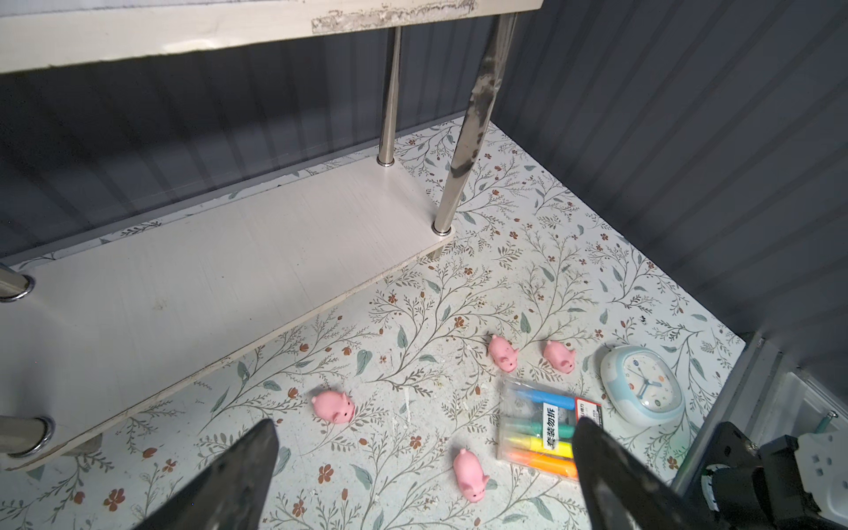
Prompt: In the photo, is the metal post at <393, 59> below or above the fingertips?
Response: above

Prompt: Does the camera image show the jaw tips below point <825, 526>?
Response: no

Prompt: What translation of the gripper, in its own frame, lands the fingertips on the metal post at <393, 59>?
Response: 34 millimetres left / 137 millimetres up / 389 millimetres forward

